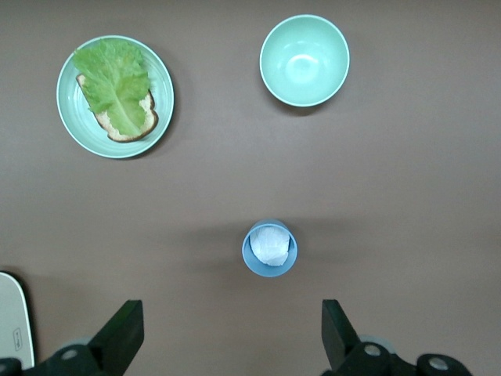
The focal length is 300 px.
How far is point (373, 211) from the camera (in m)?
0.53
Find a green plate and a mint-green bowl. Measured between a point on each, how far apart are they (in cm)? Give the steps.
Green plate: at (79, 121), depth ≈ 52.1 cm
Mint-green bowl: at (305, 52), depth ≈ 49.3 cm
Offset in the image plane ≈ 40.0 cm
Depth offset = 52.1 - 49.3 = 2.8 cm
Total distance = √(offset in the image plane² + depth offset²) = √(40.0² + 2.8²) = 40.1 cm
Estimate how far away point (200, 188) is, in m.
0.54
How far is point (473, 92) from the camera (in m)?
0.50
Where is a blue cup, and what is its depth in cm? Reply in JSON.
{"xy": [260, 268], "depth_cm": 47.5}
